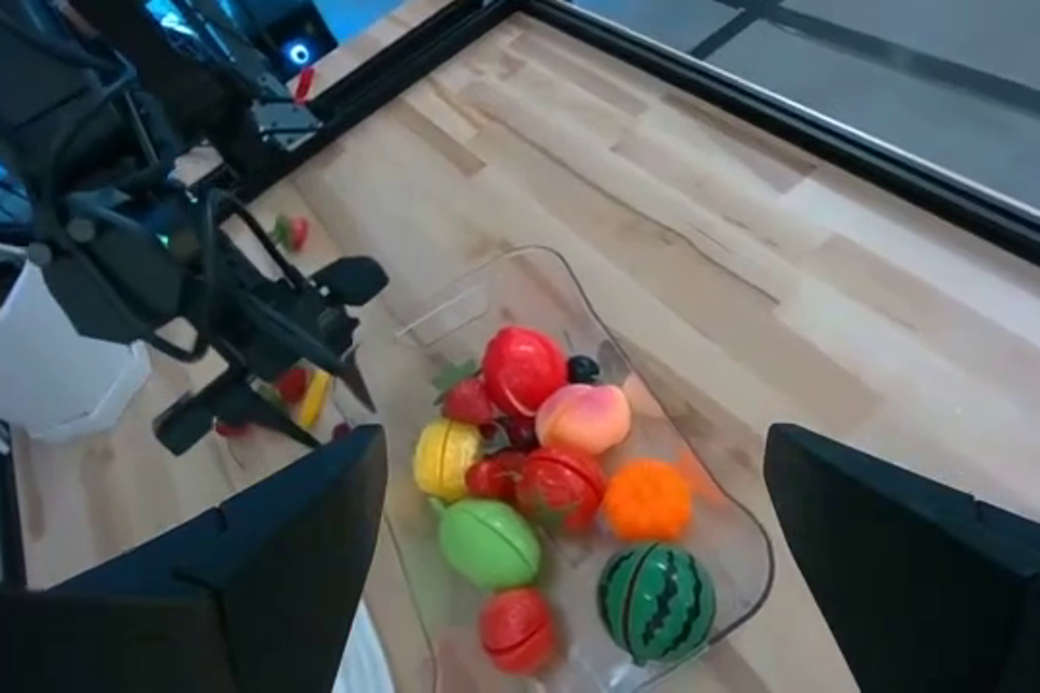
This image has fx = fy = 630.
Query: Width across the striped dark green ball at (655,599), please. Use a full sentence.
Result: The striped dark green ball at (655,599) has a width of 5.9 cm.
